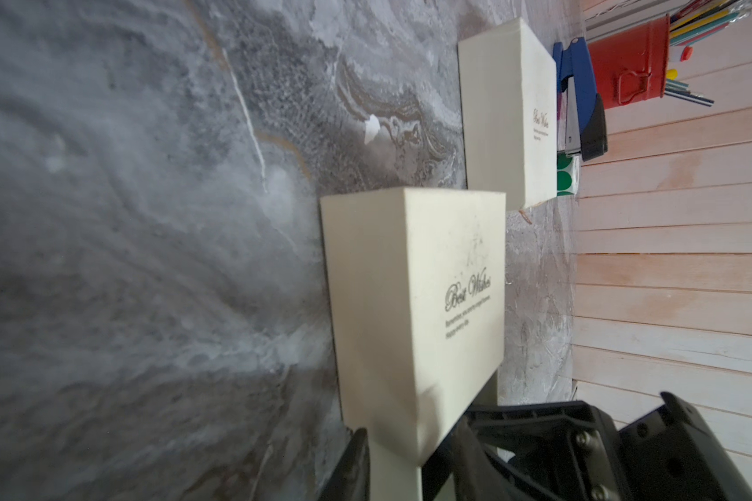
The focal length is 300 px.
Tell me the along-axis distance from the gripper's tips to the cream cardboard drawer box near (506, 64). 12.3 cm
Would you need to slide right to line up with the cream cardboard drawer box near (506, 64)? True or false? true
